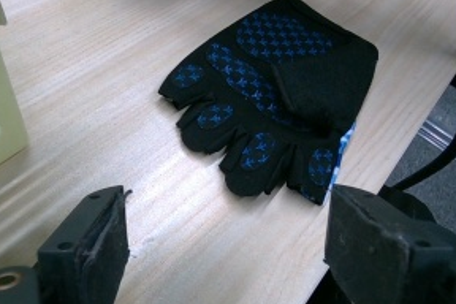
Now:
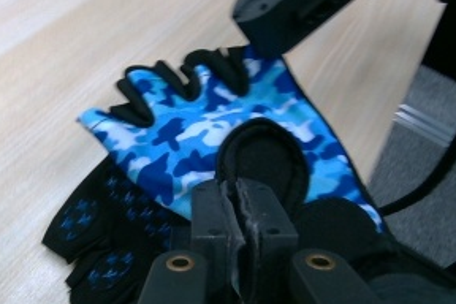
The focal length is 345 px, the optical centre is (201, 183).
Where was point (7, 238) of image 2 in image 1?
[140, 88]
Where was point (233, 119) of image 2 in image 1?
moved
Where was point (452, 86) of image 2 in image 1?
out of view
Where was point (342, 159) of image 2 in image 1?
moved
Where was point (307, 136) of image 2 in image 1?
moved
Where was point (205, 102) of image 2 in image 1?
moved
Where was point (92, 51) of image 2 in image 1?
out of view
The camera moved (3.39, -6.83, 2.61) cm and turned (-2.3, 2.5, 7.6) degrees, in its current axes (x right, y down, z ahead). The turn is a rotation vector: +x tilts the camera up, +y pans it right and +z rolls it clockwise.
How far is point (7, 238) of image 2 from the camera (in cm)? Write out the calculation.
In image 1: (140, 88)
Lens distortion: small
Without the rotation = (140, 88) rotated by (2.3, -2.5, -7.6) degrees = (110, 82)
Disparity in y = 82 - 238 = -156 px
Pixels from centre = 82 - 183 = -101 px
Depth = (focal length · move down - pixels from centre · move ahead) / disparity = (345 · (-6.83) - (-101) · 2.61) / (-156) = (-2356.35 - (-263.61)) / (-156) = -2092.74 / (-156) = 13.4 cm
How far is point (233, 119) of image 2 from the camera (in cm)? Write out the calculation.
In image 1: it moved, so can't triangulate
Depth ≈ 12.5 cm
